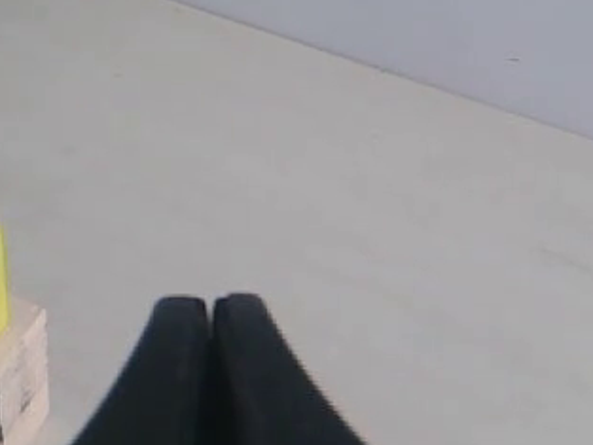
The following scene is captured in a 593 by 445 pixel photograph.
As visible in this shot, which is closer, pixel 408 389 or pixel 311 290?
pixel 408 389

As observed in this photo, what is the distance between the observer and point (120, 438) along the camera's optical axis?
8.5cm

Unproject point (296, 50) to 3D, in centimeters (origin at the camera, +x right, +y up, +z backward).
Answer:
(0.1, 14.0, -75.7)

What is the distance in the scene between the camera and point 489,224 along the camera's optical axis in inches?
24.65

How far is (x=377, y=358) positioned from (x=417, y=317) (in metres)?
0.04

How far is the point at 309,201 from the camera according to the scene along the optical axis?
618 mm

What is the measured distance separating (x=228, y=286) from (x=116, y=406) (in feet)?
1.52

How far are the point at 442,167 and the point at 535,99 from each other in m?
0.10

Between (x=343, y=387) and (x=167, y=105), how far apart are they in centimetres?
26.6

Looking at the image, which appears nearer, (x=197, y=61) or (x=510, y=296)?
(x=510, y=296)

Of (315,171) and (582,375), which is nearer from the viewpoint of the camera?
(582,375)

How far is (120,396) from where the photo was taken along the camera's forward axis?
0.09 meters

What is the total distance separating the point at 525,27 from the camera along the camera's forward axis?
683 mm

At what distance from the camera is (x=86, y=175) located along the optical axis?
60.7cm

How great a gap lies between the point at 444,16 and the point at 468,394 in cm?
30.5

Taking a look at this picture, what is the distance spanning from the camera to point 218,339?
10.5cm

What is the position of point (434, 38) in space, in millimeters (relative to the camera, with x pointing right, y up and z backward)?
(106, 140, -716)

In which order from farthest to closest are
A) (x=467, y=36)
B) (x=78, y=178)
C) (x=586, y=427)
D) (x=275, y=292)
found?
(x=467, y=36)
(x=78, y=178)
(x=275, y=292)
(x=586, y=427)

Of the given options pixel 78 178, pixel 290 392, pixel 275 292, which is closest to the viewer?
pixel 290 392

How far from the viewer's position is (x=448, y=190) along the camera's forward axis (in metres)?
0.65

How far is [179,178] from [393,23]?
0.736 ft

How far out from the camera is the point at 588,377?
0.54m

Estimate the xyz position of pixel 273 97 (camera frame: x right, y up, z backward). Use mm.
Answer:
(-17, 94, -700)
